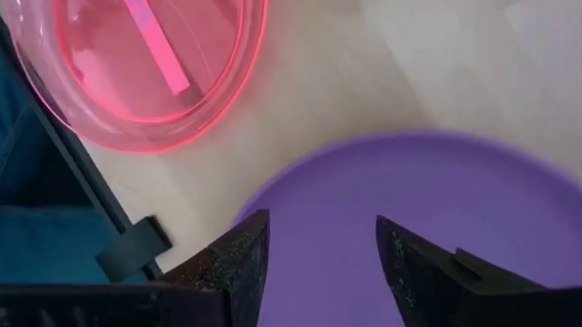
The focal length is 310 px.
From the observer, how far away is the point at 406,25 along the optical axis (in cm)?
13.9

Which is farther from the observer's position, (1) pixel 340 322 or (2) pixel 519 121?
(1) pixel 340 322

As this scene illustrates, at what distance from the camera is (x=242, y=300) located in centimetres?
7.1

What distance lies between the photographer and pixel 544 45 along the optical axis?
0.128 meters

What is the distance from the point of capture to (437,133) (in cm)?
14.0

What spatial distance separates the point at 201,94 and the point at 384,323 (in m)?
0.160

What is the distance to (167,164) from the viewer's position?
182 millimetres

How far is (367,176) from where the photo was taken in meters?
0.155

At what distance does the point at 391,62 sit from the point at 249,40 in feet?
0.229

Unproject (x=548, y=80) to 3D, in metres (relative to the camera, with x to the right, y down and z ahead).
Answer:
(0.108, -0.035, 0.130)

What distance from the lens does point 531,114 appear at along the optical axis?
13.3cm

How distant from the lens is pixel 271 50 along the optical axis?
0.155 meters

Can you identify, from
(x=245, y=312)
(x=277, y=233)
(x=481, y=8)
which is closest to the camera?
(x=245, y=312)

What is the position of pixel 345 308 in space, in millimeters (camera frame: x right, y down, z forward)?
(30, 81, 171)

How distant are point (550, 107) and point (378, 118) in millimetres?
71

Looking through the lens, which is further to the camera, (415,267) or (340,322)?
(340,322)

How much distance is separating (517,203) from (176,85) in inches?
7.06

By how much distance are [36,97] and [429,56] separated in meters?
0.234

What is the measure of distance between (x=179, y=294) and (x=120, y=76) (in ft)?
0.567

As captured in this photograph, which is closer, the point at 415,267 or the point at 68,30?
the point at 415,267

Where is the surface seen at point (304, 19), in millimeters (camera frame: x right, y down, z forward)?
(7, -69, 149)

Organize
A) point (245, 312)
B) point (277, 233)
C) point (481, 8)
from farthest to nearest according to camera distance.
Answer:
1. point (277, 233)
2. point (481, 8)
3. point (245, 312)

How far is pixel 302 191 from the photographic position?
0.164 m
